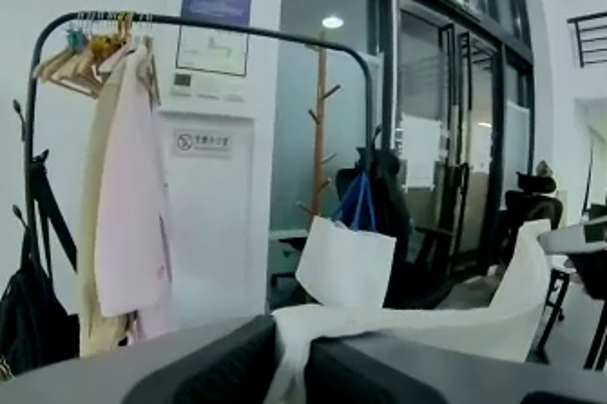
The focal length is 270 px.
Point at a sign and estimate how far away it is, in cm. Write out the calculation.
Position in the image: (191, 144)
Endpoints: (172, 142), (232, 145)
Span in the image = √((232 − 172)² + (145 − 142)²) = 60 px
Real span ≈ 25.9 cm
Distance = focal length × real span / span in the image = 270 × 25.9 / 60 = 116.5 cm
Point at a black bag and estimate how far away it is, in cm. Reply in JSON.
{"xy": [37, 332], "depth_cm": 55.9}
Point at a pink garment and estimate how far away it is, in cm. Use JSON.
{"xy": [134, 269], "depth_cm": 47.8}
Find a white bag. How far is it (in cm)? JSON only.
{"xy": [343, 269], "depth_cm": 84.3}
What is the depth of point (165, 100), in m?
1.04
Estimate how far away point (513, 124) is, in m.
2.50
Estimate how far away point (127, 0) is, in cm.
93.3
